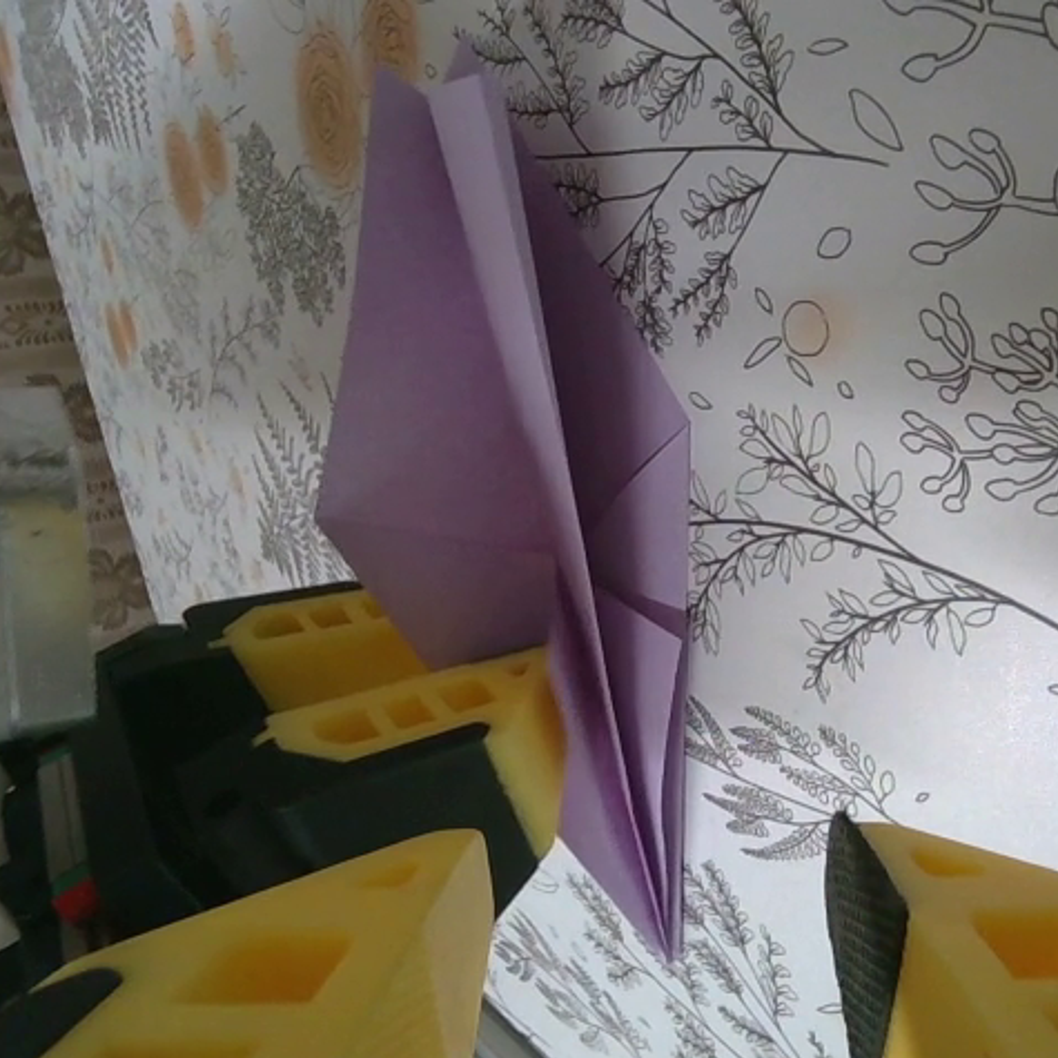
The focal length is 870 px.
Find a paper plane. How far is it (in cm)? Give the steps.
Position in the image: (491, 448)
Edge pixels: (319, 507), (687, 514)
Size in the image = √((687 − 319)² + (514 − 507)²) = 368 px
Actual size ≈ 7.2 cm
Depth = focal length × actual size ÷ size in the image = 870 × 7.2 ÷ 368 = 17.0 cm
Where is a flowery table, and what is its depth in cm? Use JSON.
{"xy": [1050, 448], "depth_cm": 11.2}
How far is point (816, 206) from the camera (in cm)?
12.9
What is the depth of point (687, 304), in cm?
15.4
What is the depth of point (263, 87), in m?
0.265
